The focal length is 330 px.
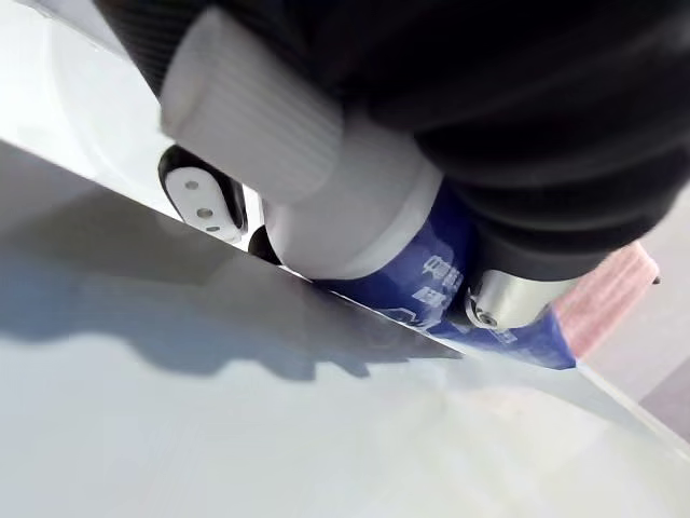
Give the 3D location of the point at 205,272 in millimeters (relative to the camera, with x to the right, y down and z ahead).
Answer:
(-45, 1, 99)

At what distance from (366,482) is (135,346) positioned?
0.070 meters

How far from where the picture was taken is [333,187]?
7.2 centimetres

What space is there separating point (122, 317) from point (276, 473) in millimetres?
53

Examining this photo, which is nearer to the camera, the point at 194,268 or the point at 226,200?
the point at 194,268

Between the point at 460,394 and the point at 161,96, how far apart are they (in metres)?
0.149

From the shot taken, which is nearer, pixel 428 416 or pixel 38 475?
pixel 38 475

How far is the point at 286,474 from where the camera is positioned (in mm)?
79

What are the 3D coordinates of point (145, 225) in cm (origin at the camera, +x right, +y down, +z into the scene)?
(-6.4, -1.4, 10.0)

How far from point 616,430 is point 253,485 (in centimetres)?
21.2

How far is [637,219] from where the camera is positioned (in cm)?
6.0

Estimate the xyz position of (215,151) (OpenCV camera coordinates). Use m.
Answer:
(-0.026, -0.022, 0.062)

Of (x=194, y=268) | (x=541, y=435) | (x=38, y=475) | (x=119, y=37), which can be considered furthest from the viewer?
(x=541, y=435)

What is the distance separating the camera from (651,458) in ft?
0.595

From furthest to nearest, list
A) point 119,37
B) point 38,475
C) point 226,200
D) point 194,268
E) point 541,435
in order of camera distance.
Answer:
point 541,435 > point 226,200 > point 194,268 > point 119,37 > point 38,475

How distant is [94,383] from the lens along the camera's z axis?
0.219 feet

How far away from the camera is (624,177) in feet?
0.141

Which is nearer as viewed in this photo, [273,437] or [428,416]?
[273,437]

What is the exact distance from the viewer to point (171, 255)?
10.0 cm

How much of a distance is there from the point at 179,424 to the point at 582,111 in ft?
0.303

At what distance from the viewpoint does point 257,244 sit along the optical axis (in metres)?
0.125

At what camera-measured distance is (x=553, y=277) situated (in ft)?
0.286

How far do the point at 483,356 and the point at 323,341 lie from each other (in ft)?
0.288
